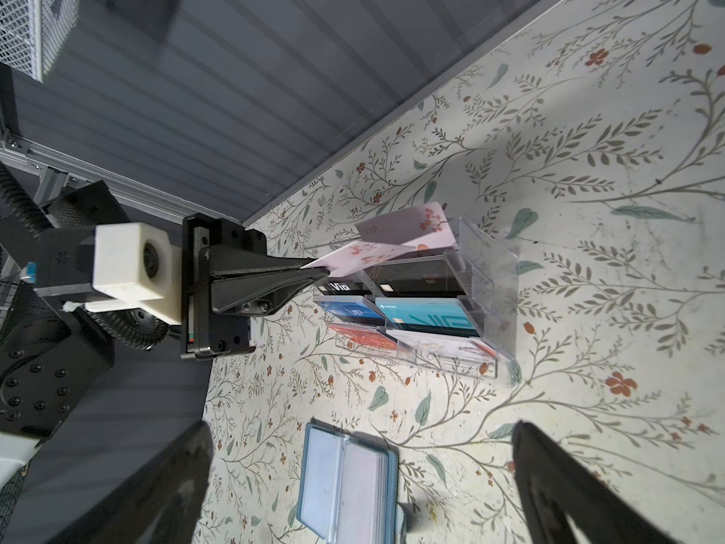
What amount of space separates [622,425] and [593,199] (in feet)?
0.491

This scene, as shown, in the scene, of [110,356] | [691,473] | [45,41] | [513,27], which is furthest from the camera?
[513,27]

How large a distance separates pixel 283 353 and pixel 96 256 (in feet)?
1.305

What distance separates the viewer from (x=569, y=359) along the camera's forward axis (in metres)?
0.223

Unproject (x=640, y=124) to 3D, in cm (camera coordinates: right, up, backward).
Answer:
(20.7, 10.2, -22.2)

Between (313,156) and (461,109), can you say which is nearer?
(461,109)

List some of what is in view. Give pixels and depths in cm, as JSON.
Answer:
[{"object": "pale floral credit card", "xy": [362, 256], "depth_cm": 22.0}, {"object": "card holder", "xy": [345, 481], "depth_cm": 33.7}, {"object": "rack", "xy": [486, 282], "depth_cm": 22.4}]

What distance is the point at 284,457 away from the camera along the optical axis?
1.463 feet

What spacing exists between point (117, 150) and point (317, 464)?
0.670 m

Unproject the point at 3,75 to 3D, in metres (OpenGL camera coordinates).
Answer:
(-0.548, 0.281, -0.462)

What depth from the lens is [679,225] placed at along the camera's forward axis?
0.641 feet

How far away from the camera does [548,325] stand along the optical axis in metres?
0.238

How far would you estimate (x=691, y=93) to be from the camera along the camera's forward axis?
0.205 meters

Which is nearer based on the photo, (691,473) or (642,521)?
(642,521)

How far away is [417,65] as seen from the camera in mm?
414

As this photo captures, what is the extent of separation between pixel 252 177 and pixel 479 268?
60.0 cm

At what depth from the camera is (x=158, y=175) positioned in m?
0.686

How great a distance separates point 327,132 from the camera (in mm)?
542
